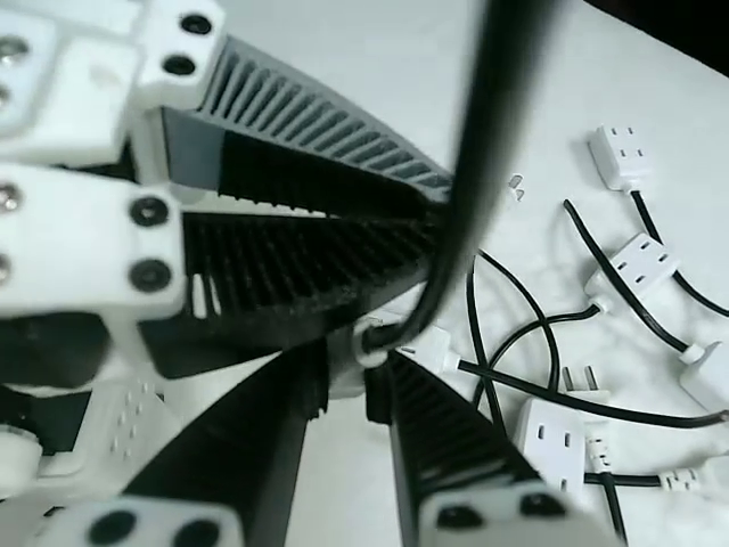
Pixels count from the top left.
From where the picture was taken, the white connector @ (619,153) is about 35.9 cm away.
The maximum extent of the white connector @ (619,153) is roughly 5.0 cm.
